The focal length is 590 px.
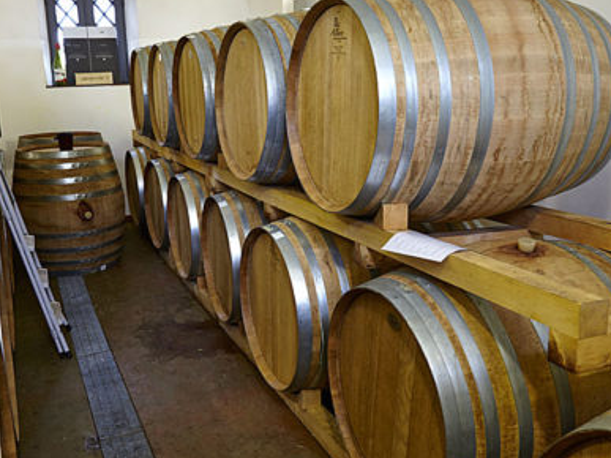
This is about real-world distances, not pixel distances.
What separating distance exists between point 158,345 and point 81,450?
3.70 feet

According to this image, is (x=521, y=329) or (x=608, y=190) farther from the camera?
(x=608, y=190)

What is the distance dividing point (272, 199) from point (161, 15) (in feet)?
16.6

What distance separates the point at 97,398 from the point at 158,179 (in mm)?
2264

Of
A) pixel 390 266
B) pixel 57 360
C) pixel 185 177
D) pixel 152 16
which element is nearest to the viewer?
pixel 390 266

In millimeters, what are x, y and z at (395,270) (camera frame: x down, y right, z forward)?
(145, 308, 2043)

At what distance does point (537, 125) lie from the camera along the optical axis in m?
1.82

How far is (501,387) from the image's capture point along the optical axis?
1662 mm

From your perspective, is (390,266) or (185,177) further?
(185,177)

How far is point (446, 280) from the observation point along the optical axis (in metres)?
1.76

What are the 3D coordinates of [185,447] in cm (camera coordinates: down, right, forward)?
(102, -56, 270)

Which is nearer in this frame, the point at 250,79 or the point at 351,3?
the point at 351,3

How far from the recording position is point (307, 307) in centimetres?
245

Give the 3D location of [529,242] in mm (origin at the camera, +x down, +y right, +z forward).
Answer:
(44, 720, 1939)

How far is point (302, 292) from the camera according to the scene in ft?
8.04

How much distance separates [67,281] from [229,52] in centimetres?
283

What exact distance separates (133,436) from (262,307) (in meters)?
0.88

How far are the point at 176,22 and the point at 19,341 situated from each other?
4.67 metres

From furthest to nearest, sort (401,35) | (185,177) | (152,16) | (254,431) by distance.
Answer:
1. (152,16)
2. (185,177)
3. (254,431)
4. (401,35)

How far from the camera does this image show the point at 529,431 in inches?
65.2

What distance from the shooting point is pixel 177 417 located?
9.66 ft

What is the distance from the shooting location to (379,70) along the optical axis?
170 cm

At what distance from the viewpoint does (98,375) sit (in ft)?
11.1
